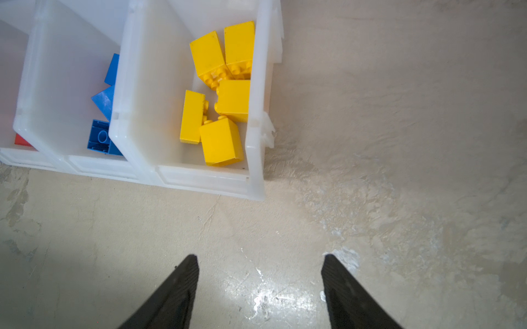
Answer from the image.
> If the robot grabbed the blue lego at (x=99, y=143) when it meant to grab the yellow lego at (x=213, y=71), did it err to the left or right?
Left.
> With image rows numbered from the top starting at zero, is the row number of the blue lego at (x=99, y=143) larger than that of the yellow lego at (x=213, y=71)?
Yes.
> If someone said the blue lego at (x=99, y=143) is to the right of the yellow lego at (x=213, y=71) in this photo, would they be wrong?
Yes.
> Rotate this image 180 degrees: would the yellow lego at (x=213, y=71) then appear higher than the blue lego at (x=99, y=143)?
No.
